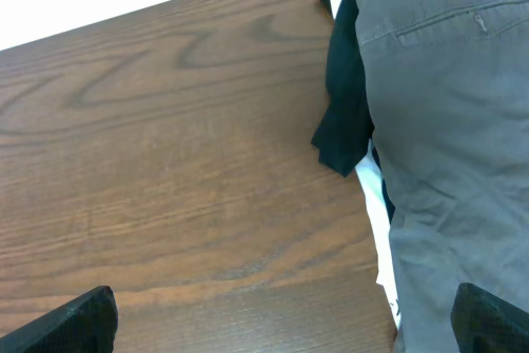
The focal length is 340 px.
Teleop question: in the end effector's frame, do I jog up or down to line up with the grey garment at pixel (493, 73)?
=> up
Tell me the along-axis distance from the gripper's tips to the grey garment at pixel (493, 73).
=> 8.2 inches
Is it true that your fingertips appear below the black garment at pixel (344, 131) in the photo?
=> yes
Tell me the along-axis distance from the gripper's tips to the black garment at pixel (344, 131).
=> 9.1 inches
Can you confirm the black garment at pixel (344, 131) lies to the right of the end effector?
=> yes
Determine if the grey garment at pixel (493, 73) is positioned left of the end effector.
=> no
